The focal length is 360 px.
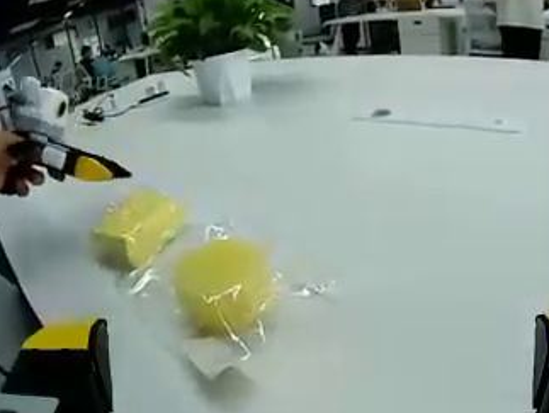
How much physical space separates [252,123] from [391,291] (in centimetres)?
55.6

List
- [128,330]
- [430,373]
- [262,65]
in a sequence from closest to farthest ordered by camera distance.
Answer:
[430,373] < [128,330] < [262,65]

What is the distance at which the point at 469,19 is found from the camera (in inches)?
98.61

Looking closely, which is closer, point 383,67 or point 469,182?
point 469,182

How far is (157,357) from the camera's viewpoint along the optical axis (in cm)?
25.1

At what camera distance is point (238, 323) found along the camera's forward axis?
25.6 centimetres

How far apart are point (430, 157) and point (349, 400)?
14.40 inches

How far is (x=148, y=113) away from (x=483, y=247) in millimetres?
1027

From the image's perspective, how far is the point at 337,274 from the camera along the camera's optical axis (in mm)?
299

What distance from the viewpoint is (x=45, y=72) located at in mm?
4984

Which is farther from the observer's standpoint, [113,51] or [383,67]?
[113,51]

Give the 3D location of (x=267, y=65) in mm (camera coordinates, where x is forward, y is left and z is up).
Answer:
(1442, 39, 595)

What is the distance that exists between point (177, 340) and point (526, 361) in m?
0.251

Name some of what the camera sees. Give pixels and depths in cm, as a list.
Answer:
- rounder block (225,282): 26.4 cm
- squarish block (135,226): 36.7 cm
- white table (490,257): 26.7 cm

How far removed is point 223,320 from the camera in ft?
0.836

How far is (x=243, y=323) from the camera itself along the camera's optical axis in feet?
0.841

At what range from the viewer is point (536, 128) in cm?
47.4

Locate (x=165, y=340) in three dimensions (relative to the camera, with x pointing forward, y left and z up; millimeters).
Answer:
(266, 89, -109)
